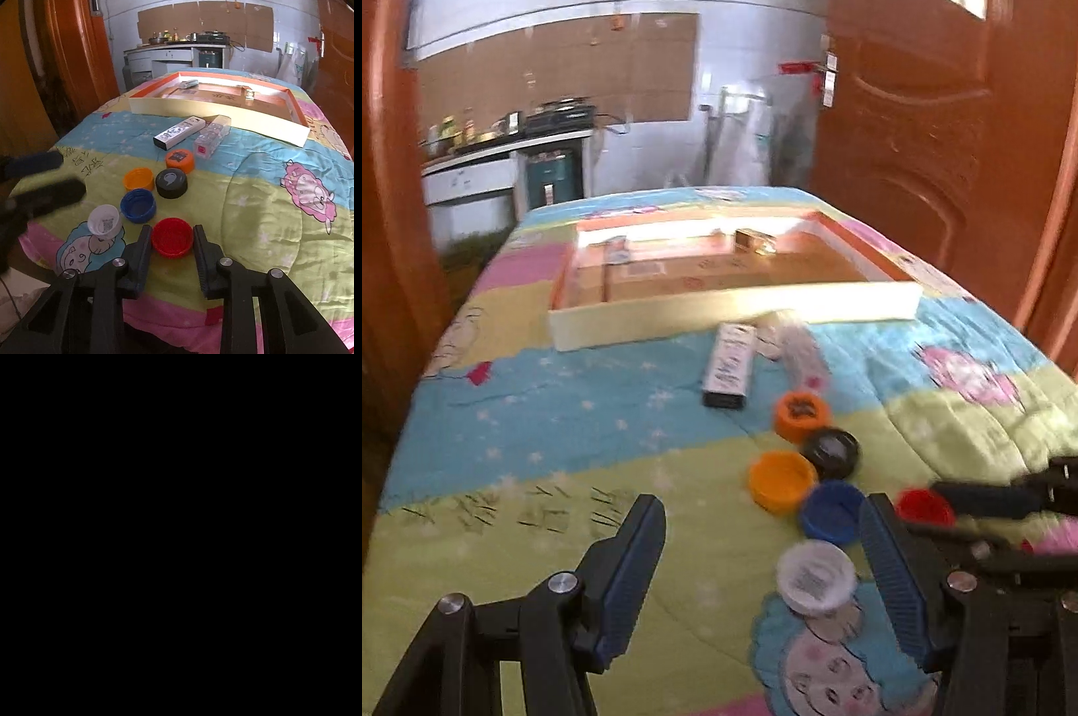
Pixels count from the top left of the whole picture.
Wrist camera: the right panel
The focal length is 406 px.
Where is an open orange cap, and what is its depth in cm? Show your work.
Location: (781, 481)
Opposite edges: (754, 462), (805, 498)
Apparent size = √((805 − 754)² + (498 − 462)²) = 62 px
True size ≈ 3.0 cm
Depth = focal length × true size ÷ apparent size = 406 × 3.0 ÷ 62 = 19.6 cm
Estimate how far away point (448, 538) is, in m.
0.14
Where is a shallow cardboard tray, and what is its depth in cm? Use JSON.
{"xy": [730, 312], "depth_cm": 28.8}
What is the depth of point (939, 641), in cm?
6.1
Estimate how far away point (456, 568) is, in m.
0.13
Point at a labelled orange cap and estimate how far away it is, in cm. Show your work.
Location: (803, 416)
Opposite edges: (774, 430), (823, 399)
Apparent size = √((823 − 774)² + (430 − 399)²) = 58 px
True size ≈ 3.2 cm
Depth = focal length × true size ÷ apparent size = 406 × 3.2 ÷ 58 = 22.4 cm
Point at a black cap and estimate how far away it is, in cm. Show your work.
Location: (831, 452)
Opposite edges: (817, 430), (850, 477)
Apparent size = √((850 − 817)² + (477 − 430)²) = 57 px
True size ≈ 3.0 cm
Depth = focal length × true size ÷ apparent size = 406 × 3.0 ÷ 57 = 21.4 cm
